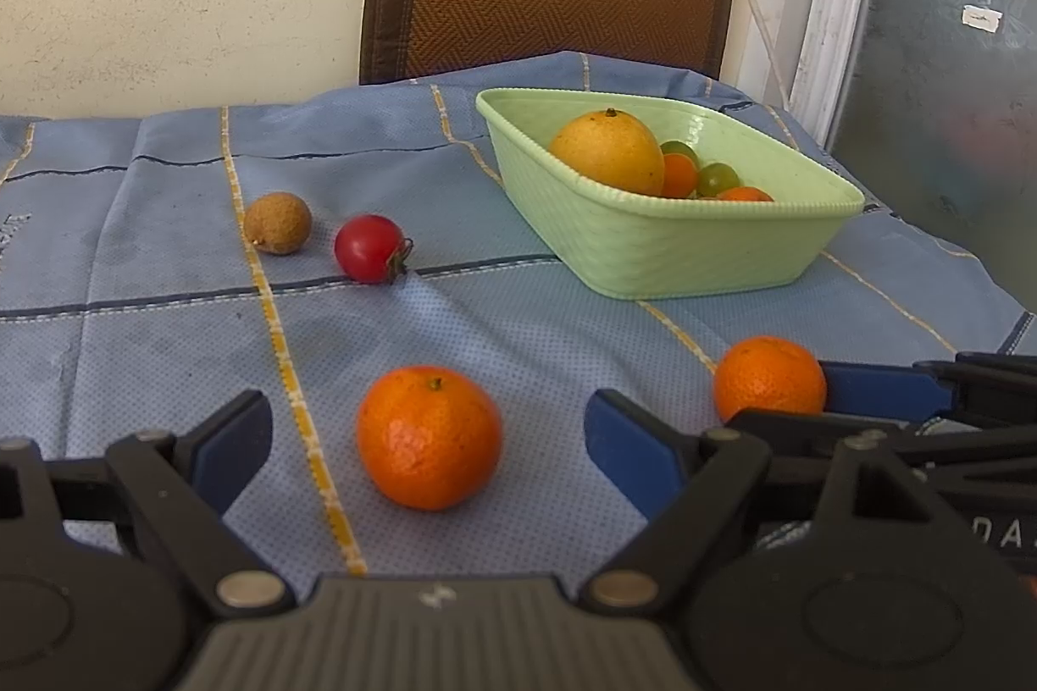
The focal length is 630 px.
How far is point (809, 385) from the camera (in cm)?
17.7
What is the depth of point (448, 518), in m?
0.157
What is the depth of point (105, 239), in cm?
26.6
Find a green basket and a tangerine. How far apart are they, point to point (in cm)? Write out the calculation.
Green basket: pixel (684, 247), depth ≈ 24.0 cm
Tangerine: pixel (428, 436), depth ≈ 14.7 cm
Offset across the image ≈ 11.1 cm
Depth offset = 24.0 - 14.7 = 9.3 cm
Total distance = √(offset across the image² + depth offset²) = √(11.1² + 9.3²) = 14.5 cm
